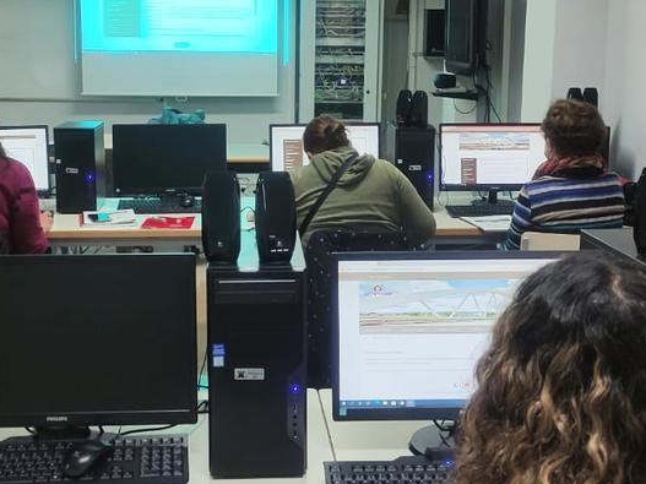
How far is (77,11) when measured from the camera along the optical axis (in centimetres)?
685

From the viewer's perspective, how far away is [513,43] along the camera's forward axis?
5.57 meters

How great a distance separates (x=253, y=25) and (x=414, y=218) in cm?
391

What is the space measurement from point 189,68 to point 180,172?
8.92 feet

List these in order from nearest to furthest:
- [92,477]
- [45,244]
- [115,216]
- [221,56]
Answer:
[92,477]
[45,244]
[115,216]
[221,56]

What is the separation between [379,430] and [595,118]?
1.94 m

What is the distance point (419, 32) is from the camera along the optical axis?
24.6ft

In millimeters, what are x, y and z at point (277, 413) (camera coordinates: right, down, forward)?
(-83, 312, 1682)

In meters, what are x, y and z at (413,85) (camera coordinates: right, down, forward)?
(0.73, -1.27, 7.57)

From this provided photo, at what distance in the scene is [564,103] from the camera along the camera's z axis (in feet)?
11.5

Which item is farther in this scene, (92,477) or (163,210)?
(163,210)

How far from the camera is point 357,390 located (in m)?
1.73

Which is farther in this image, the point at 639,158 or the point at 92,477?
the point at 639,158

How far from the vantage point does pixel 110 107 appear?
7098 millimetres

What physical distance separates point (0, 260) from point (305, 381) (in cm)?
60

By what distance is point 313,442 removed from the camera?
1.84 meters

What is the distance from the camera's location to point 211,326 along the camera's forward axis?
5.36 ft

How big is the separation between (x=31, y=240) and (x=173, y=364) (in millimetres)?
1678

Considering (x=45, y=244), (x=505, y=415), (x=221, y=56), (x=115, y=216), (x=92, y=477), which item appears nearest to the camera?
(x=505, y=415)

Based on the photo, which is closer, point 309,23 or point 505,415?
point 505,415

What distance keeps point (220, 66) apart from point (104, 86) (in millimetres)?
900

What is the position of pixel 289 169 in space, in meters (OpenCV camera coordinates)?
(-0.17, -0.37, 4.70)

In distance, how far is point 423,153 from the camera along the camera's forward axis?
4468 mm
